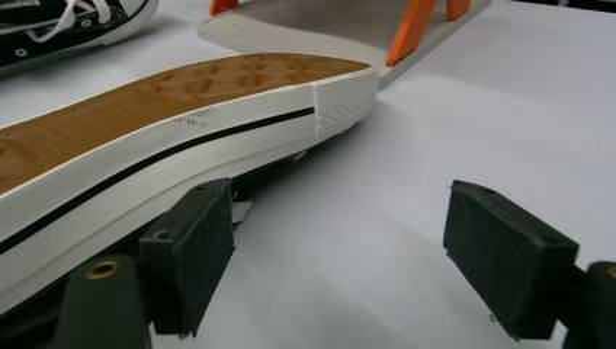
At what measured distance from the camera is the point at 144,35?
1.216 ft

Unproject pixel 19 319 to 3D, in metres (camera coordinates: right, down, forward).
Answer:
(-0.080, 0.040, 0.087)

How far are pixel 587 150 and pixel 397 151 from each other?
107mm

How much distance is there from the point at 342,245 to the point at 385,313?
0.036m

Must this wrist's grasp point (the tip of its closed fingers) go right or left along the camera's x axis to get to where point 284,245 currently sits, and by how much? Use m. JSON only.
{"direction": "left", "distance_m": 0.020}

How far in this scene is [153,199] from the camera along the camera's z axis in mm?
117

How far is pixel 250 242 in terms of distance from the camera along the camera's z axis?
0.515 ft

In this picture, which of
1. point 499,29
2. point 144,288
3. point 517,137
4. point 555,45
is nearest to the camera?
point 144,288

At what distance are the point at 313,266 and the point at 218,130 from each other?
0.241ft

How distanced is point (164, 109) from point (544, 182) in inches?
7.48

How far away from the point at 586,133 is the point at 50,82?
1.439ft

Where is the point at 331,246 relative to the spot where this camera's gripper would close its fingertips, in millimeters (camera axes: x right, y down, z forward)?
(3, 28, 39)

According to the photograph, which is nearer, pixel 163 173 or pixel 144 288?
pixel 144 288

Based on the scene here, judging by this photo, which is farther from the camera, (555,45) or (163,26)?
(163,26)

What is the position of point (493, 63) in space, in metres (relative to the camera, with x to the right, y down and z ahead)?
(0.153, -0.092, 0.259)

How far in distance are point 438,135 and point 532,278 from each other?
0.477 ft

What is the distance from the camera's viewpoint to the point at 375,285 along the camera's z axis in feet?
0.447

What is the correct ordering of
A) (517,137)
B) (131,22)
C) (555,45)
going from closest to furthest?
1. (517,137)
2. (555,45)
3. (131,22)

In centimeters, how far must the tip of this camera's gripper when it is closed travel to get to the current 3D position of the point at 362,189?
6.6

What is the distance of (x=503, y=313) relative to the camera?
76 mm

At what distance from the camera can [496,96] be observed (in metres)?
0.225

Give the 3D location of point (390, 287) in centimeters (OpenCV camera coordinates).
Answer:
(3.5, 4.8, 13.5)

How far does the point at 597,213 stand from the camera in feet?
0.493

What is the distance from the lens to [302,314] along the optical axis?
0.130m

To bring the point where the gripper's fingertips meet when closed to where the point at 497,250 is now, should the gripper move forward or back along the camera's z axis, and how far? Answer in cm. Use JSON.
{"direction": "back", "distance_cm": 3.5}

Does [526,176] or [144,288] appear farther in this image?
[526,176]

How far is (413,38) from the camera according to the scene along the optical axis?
9.67 inches
